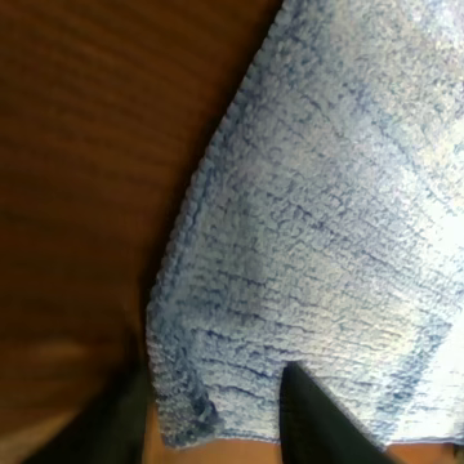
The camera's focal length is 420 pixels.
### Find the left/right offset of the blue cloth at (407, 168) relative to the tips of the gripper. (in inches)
Something like 2.5 inches right.

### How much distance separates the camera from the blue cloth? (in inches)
Looks like 5.2 inches.

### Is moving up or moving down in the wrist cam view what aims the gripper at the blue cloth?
Up, as the camera sees it.

